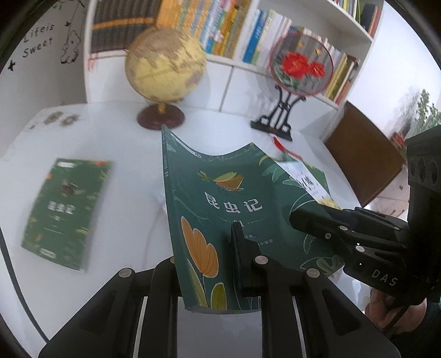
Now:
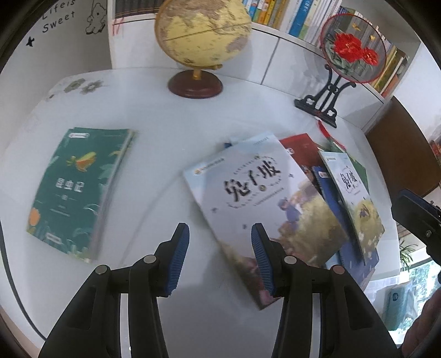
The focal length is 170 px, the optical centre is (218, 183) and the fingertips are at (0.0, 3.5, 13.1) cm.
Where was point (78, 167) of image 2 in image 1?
[67, 192]
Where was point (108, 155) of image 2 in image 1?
[92, 182]
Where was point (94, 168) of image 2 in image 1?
[82, 193]
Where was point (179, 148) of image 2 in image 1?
[151, 175]
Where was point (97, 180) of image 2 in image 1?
[85, 203]
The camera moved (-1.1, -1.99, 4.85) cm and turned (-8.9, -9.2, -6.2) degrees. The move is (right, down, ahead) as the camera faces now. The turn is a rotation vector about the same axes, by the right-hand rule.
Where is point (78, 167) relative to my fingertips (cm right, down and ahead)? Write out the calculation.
Match in image 1: (67, 192)
Lens distortion: too large to triangulate
Estimated depth: about 20.4 cm
Right of the camera: about -22.6 cm
Down from the camera: about -2.7 cm
From the fingertips = (right, down, depth) - fingertips = (-22.6, -2.7, 20.4) - (0.0, 3.5, 13.1) = (-22.6, -6.2, 7.3) cm
Is that point where the fingertips would close? no
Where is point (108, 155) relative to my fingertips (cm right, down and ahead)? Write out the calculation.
Match in image 1: (92, 182)
Lens distortion: too large to triangulate
Estimated depth: about 22.3 cm
Right of the camera: about -17.3 cm
Down from the camera: about -4.4 cm
From the fingertips = (right, down, depth) - fingertips = (-17.3, -4.4, 22.3) - (0.0, 3.5, 13.1) = (-17.3, -7.9, 9.2) cm
Is that point where the fingertips would close? no
